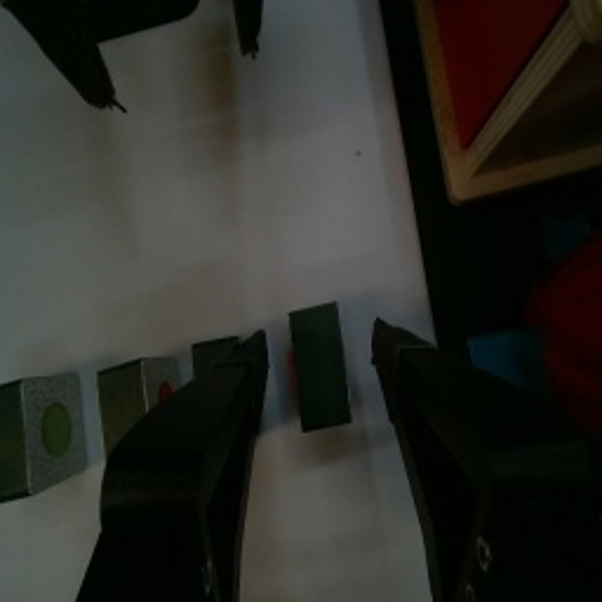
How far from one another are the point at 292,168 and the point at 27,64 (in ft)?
0.515

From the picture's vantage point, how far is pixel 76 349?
0.190 metres

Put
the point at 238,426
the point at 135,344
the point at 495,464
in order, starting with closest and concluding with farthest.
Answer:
the point at 495,464 → the point at 238,426 → the point at 135,344

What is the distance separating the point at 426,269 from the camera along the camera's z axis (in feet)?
0.596

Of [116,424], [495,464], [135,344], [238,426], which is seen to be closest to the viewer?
[495,464]

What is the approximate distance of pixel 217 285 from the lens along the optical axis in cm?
18.8

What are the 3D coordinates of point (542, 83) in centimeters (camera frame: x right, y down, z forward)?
(7.2, -5.0, 11.0)

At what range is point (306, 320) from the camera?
5.89 inches

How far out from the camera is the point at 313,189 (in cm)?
18.9

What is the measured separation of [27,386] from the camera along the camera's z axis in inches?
6.22

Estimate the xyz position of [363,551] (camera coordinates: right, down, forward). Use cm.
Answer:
(2.9, 8.9, 17.4)

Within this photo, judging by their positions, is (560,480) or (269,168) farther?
(269,168)

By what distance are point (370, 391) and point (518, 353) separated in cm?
7.1

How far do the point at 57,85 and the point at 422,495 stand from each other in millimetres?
236

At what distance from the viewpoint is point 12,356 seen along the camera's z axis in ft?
0.630

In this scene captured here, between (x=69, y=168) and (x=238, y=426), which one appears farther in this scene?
(x=69, y=168)

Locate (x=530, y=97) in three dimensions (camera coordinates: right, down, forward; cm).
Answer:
(7.3, -4.9, 11.7)

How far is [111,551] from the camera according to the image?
0.224ft

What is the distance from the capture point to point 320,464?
17.9 cm

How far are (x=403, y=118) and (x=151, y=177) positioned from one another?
0.439 ft

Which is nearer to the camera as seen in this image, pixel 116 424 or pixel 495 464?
pixel 495 464

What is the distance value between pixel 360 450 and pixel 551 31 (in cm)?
14.1

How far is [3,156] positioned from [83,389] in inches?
4.24
